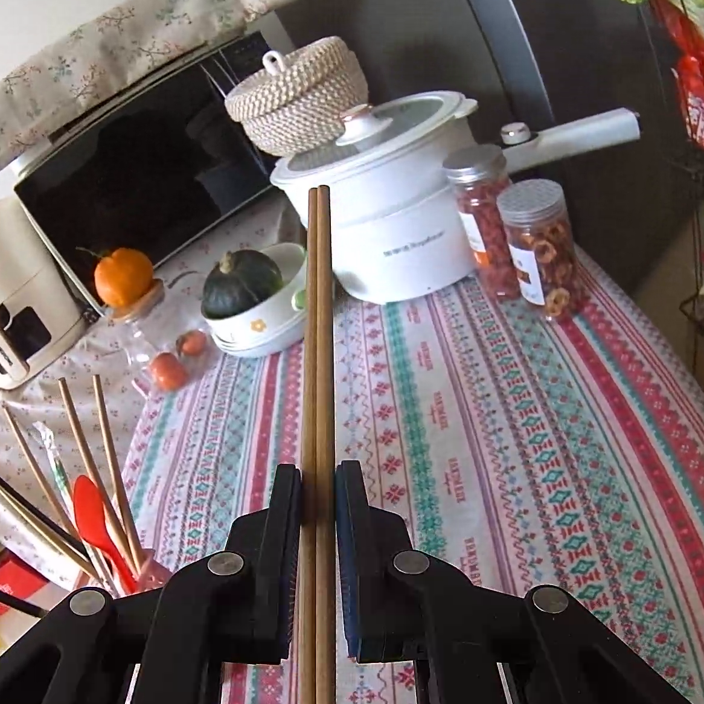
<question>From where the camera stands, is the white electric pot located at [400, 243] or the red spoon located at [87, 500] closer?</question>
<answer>The red spoon.</answer>
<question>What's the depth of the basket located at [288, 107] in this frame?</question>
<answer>Around 43.8 cm.</answer>
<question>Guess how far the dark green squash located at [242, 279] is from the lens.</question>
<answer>Around 51.1 cm.</answer>
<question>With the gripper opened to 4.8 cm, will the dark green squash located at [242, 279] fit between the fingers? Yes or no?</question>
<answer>No.</answer>
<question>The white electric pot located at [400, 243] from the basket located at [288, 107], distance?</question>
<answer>Around 19.7 cm.</answer>
